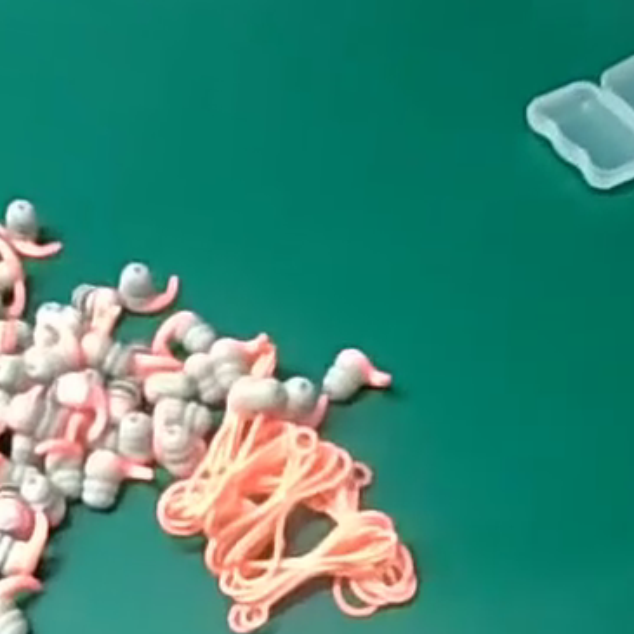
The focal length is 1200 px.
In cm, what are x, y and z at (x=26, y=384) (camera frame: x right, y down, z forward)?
(-10.1, 2.4, 41.8)

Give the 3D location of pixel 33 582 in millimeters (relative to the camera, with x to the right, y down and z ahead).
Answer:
(-93, 88, 392)

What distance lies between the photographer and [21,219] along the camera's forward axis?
0.48m

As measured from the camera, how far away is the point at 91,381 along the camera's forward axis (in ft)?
1.37

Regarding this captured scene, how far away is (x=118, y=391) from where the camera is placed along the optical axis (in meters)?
0.43

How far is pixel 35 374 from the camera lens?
0.41 metres

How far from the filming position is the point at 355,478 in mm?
410

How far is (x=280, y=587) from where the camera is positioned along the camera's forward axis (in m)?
0.38

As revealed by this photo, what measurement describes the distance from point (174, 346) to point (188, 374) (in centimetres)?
1.7

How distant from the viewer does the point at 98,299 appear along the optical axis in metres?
0.46

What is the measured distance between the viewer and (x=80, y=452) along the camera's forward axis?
41.6 centimetres

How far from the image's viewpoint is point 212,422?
0.42 metres

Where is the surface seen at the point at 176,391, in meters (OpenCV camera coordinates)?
(-0.050, 0.027, 0.428)

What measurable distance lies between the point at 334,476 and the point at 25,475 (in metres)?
0.10

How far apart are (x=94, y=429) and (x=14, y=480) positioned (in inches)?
1.28
